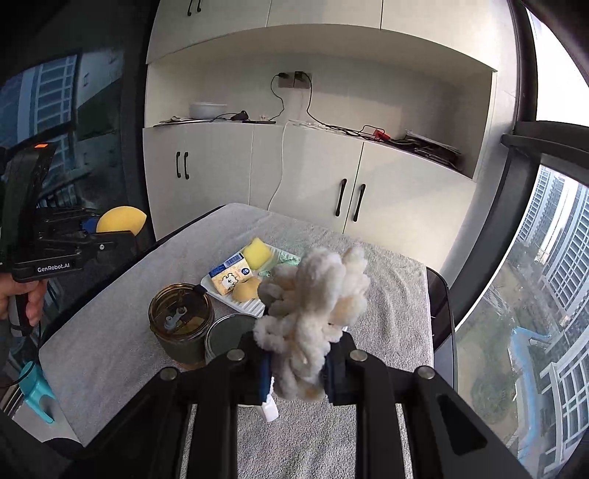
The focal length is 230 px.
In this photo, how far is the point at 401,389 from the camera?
0.063 meters

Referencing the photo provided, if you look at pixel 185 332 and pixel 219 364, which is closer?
pixel 219 364

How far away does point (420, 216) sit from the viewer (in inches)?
24.53

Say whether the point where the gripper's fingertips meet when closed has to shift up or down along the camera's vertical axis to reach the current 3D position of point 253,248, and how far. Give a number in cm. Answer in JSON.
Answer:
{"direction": "up", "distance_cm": 5.0}

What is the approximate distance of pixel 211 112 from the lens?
2.767 feet

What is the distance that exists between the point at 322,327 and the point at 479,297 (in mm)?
791

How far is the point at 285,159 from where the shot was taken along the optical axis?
710mm

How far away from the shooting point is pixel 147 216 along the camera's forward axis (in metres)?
1.191

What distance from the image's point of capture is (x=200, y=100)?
1077mm

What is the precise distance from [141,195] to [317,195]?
108.8 cm

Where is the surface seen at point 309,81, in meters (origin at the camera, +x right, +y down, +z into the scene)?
(0.070, -0.844, 0.855)

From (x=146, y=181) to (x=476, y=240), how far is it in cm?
157.9

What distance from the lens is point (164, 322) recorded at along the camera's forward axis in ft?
0.753

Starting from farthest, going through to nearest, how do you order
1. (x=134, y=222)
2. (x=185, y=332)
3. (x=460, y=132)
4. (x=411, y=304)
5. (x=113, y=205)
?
(x=113, y=205) > (x=460, y=132) > (x=411, y=304) > (x=185, y=332) > (x=134, y=222)

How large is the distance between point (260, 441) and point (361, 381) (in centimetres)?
25.0

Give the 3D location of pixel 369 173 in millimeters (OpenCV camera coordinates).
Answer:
(224, -249, 628)

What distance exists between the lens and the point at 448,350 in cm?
35.4

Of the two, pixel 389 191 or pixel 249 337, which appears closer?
pixel 249 337

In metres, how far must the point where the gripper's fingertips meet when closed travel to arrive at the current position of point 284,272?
0.042

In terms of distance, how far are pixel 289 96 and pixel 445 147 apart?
30.63 inches

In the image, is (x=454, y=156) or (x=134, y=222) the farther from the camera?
(x=454, y=156)

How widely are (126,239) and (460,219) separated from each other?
79.5cm

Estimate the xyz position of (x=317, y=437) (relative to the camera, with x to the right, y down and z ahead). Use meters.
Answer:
(0.029, 0.237, 0.224)

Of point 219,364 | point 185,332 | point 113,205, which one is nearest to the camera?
point 219,364

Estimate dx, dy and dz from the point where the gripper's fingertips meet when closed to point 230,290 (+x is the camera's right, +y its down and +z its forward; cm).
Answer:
(-12.7, 3.3, 29.5)

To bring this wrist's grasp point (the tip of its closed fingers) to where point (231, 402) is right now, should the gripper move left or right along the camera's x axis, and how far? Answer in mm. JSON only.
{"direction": "left", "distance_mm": 21}

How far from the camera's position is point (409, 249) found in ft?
2.264
